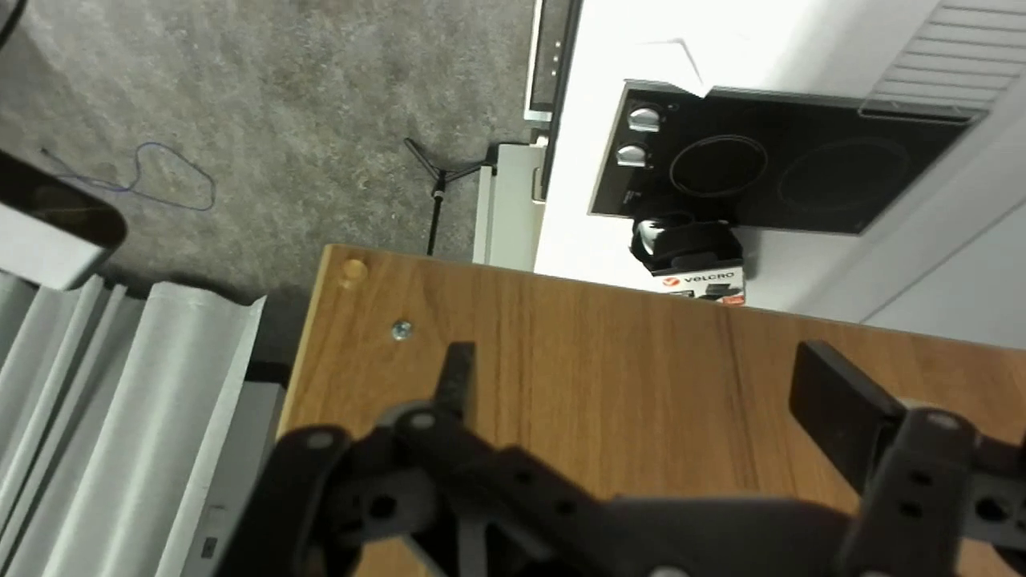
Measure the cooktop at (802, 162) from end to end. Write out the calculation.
Physical size ~ 47.5 cm
Edges: (609, 147), (923, 172)
Size in the image = sqrt((923 - 609)**2 + (172 - 147)**2) = 315 px
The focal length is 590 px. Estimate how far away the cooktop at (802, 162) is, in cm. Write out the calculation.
Depth = focal length * physical size / size in the image = 590 * 47.5 / 315 = 89.0 cm
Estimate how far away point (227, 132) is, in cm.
199.6
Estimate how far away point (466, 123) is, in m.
1.938
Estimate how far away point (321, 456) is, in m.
0.103
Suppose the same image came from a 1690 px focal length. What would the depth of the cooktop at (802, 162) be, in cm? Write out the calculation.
Depth = focal length * physical size / size in the image = 1690 * 47.5 / 315 = 254.8 cm
